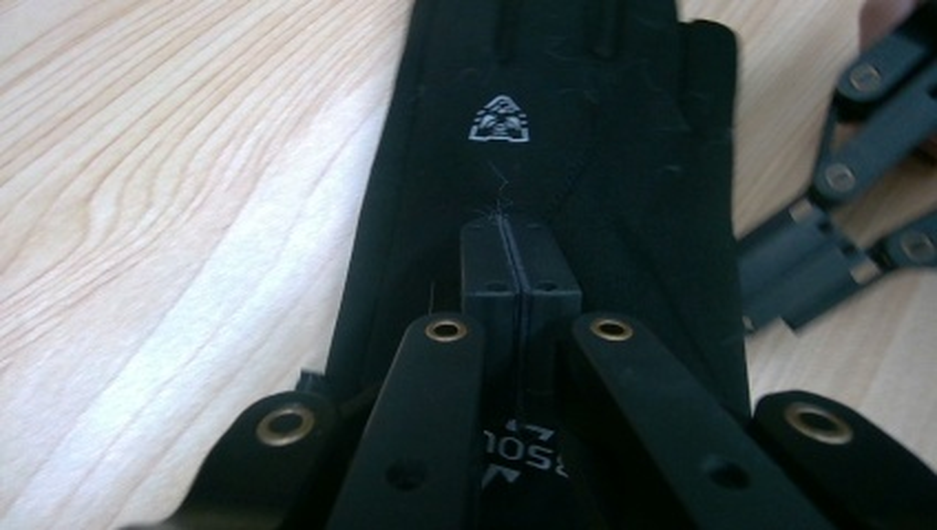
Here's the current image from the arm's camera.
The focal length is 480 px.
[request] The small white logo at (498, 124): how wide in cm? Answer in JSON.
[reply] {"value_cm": 1.4}
